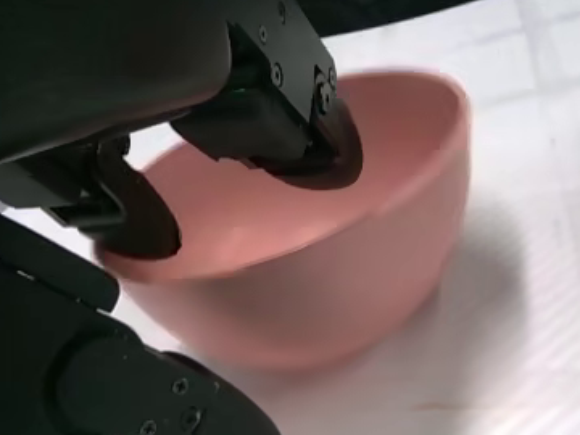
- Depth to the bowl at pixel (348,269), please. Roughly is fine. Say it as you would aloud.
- one hundred forty-five millimetres
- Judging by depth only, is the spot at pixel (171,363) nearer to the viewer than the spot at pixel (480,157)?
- yes
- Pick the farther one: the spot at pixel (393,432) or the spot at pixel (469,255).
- the spot at pixel (469,255)
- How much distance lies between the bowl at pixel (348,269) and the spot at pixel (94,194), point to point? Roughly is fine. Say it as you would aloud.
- fifty-eight millimetres
